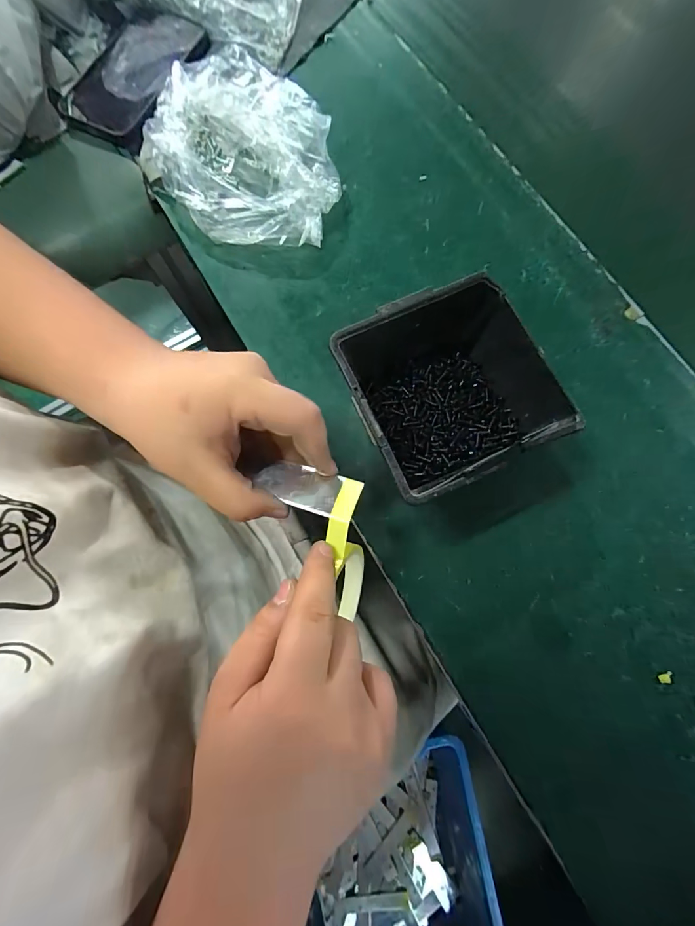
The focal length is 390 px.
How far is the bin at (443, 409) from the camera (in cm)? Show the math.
Edge pixels: (364, 427), (534, 344)
True size ≈ 12.9 cm
Size in pixels = √((534 − 364)² + (427 − 344)²) = 189 px
Depth = focal length × true size / size in pixels = 390 × 12.9 / 189 = 26.6 cm
